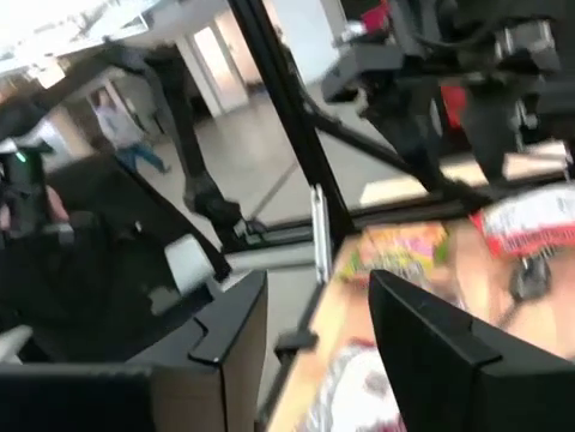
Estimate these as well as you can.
How far are the surface at (73, 291) and the surface at (8, 331) from each other? Report lengths in centimeters.
Answer: roughly 20.1 centimeters
Given 30 centimeters, is the surface at (320, 336) nearer the camera than that? True or false?
Answer: false
Is the distance from the camera to the surface at (228, 65) smaller than the distance from the camera to the surface at (569, 285)? True or false?
Answer: false
does the surface at (8, 331) sit closer to the lens than the surface at (201, 17) does
True or false?
Answer: true
